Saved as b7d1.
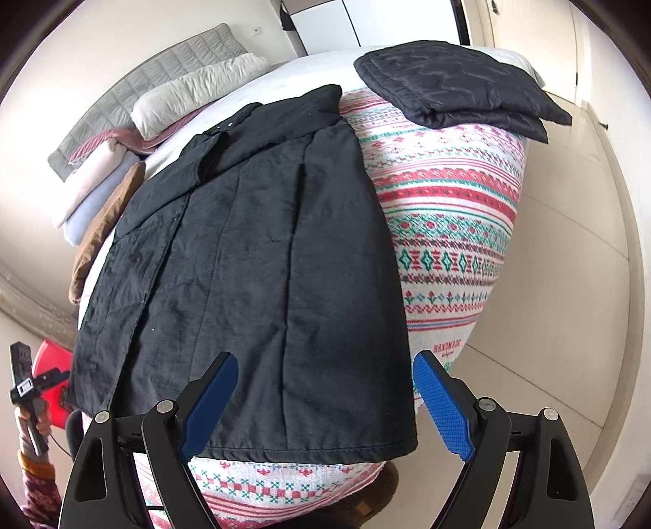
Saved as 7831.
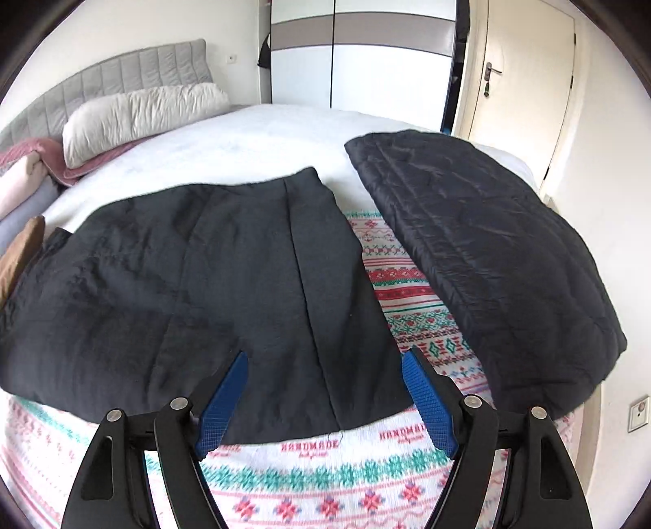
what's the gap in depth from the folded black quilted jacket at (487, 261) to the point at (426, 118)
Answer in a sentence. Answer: Along the viewing axis, the point at (426, 118) lies beyond the folded black quilted jacket at (487, 261) by 116.3 centimetres.
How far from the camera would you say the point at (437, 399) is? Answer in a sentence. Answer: The range from the camera to the point at (437, 399) is 7.4 centimetres.
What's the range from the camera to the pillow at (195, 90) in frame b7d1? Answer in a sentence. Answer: Relative to the camera, the pillow at (195, 90) in frame b7d1 sits at a depth of 99.2 centimetres.
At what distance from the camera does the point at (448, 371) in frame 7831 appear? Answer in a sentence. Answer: Along the camera's viewing axis, the point at (448, 371) in frame 7831 is 18.9 centimetres out.
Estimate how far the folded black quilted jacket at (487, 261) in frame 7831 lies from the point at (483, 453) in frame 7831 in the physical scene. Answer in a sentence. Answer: A straight line from the point at (483, 453) in frame 7831 to the folded black quilted jacket at (487, 261) in frame 7831 would be 22.4 centimetres long.
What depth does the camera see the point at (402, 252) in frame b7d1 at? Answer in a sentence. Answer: The depth of the point at (402, 252) in frame b7d1 is 19.0 centimetres.
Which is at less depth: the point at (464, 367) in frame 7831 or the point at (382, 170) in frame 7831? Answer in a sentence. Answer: Of the two, the point at (464, 367) in frame 7831 and the point at (382, 170) in frame 7831, the one nearest the camera is the point at (464, 367) in frame 7831.
